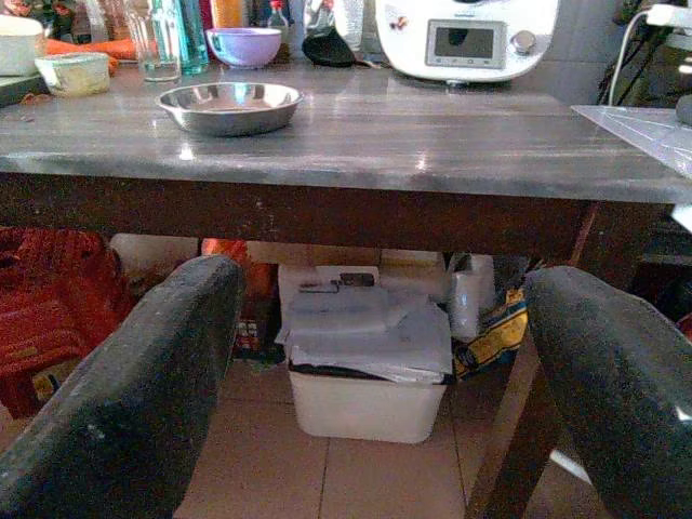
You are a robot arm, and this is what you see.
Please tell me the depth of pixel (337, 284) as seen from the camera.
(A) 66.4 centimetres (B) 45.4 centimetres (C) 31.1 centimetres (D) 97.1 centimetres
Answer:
D
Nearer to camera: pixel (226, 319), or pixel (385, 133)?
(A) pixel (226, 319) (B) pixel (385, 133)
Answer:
A
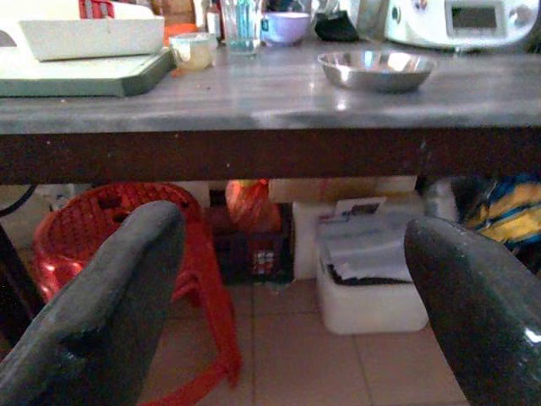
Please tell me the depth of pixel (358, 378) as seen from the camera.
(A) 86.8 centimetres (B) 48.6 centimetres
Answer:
A
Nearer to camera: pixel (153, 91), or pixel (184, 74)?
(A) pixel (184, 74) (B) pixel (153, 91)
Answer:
B
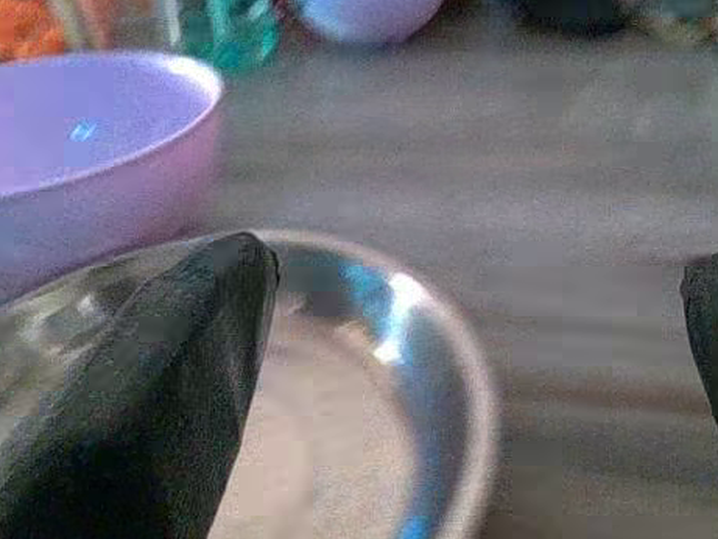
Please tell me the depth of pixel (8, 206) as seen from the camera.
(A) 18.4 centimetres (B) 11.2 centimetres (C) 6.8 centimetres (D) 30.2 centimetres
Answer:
A
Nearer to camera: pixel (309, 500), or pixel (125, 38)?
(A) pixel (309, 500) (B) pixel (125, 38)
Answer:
A
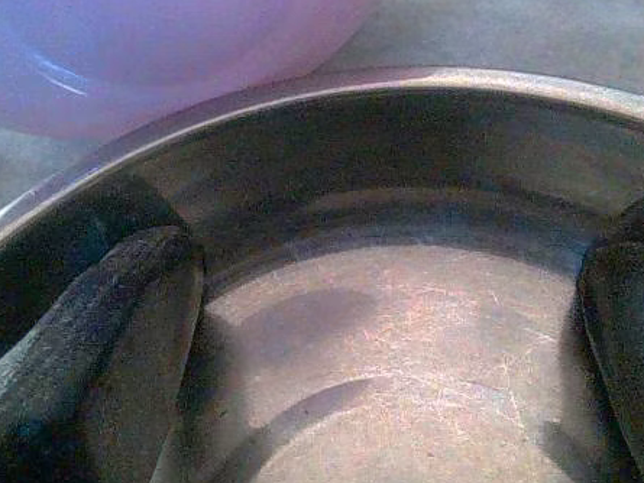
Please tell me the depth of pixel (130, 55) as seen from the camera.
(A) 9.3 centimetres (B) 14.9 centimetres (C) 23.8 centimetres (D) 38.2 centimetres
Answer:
A
